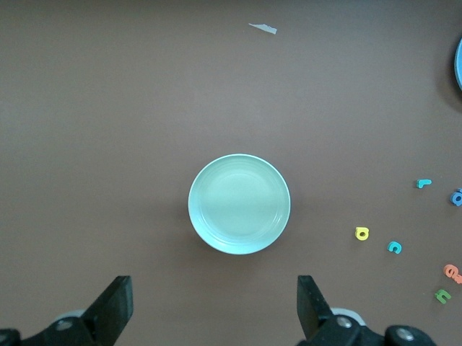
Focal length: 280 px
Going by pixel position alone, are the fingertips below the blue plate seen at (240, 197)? Yes.
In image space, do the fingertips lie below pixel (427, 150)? Yes.
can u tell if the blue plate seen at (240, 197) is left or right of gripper Pretty sure it's right.
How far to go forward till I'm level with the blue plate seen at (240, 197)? 0.397 meters or so.
